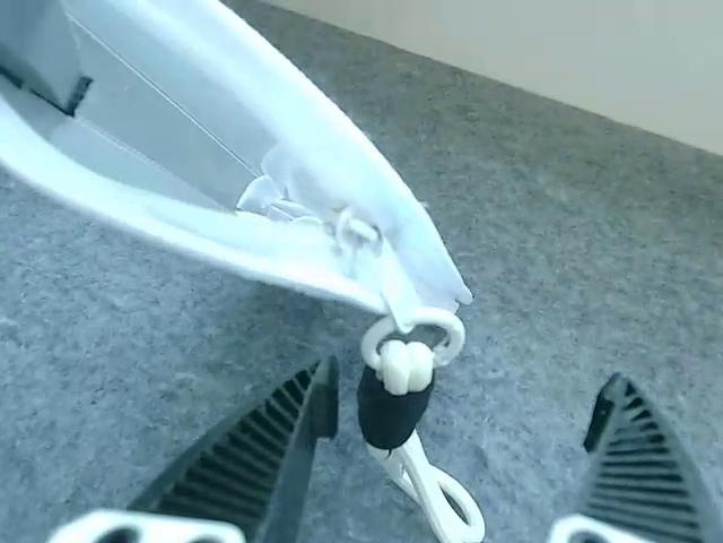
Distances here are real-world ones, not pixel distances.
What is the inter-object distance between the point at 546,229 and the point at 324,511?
218mm

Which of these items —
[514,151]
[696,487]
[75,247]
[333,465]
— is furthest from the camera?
[514,151]

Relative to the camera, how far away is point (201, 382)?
9.64 inches

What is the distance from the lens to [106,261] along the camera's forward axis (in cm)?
29.5

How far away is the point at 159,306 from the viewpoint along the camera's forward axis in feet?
0.902

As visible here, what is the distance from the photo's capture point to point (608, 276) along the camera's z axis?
30.3 cm

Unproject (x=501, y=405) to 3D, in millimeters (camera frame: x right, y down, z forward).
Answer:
(60, 64, 244)

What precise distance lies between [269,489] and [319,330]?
183 mm

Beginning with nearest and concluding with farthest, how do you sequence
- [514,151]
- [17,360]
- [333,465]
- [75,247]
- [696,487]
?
1. [696,487]
2. [333,465]
3. [17,360]
4. [75,247]
5. [514,151]

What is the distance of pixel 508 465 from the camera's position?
8.81 inches

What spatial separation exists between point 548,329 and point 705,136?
24.5cm

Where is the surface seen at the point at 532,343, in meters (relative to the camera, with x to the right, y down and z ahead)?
(0.083, 0.037, 0.268)

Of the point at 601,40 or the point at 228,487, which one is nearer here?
the point at 228,487

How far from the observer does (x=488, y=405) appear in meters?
0.243

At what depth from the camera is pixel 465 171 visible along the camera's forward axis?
1.205ft

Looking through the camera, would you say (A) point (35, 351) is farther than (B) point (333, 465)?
Yes

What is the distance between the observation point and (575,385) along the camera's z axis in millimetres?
253

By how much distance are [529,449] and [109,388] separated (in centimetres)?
19.7

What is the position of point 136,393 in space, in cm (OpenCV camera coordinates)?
(-11.2, 5.7, 24.0)

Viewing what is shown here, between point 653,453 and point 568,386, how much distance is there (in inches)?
6.79

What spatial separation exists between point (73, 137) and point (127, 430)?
0.137m

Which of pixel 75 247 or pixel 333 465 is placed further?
pixel 75 247

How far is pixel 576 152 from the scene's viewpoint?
390mm
